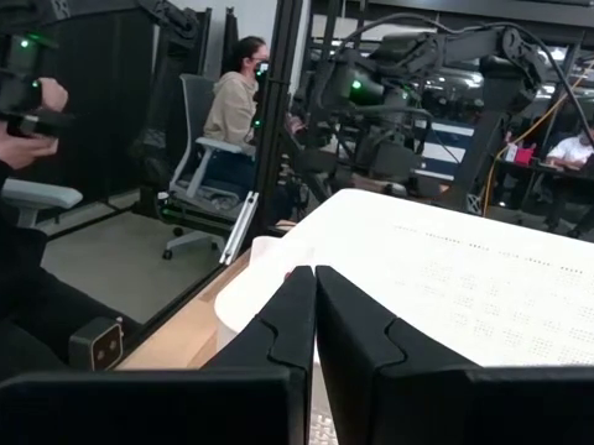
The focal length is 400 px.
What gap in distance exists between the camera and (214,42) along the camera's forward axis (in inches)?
136.27

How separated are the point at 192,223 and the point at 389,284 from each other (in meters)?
0.564

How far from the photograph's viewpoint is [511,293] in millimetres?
404

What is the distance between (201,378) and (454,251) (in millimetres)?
418

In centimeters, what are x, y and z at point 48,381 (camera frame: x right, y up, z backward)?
(-2.1, -1.3, -3.2)

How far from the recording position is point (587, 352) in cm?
37.2

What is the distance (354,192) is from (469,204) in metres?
0.348

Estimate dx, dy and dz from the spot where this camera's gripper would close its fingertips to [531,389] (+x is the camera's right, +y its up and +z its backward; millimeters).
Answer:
(13, 4, 74)

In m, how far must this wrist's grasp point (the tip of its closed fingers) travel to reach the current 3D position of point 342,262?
0.315

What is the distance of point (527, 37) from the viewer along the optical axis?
606 millimetres

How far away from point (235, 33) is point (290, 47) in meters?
3.119

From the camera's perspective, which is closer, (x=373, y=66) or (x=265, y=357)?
(x=265, y=357)

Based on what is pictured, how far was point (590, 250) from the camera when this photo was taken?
37.5 centimetres

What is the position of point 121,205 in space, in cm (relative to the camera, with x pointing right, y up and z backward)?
(-146.2, 13.9, -331.1)

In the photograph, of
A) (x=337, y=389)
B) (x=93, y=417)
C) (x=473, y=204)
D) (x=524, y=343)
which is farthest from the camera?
(x=473, y=204)

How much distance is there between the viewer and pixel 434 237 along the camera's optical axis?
0.420 metres

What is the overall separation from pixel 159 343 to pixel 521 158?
3873 millimetres

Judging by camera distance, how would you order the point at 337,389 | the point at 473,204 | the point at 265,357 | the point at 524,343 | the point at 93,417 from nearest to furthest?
1. the point at 93,417
2. the point at 265,357
3. the point at 337,389
4. the point at 524,343
5. the point at 473,204

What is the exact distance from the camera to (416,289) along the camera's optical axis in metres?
0.430

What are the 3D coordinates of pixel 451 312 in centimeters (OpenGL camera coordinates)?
(15.9, -9.3, -42.1)

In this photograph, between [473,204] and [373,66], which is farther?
[473,204]

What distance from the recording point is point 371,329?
0.071 meters

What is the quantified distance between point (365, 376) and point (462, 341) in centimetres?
39.7

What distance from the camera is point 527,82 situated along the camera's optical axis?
2.084ft

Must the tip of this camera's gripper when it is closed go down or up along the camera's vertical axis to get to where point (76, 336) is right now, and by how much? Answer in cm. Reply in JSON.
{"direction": "down", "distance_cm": 9.3}

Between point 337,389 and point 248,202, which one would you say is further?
point 248,202

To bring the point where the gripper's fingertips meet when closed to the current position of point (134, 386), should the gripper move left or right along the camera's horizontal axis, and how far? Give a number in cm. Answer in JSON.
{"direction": "left", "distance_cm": 2.1}
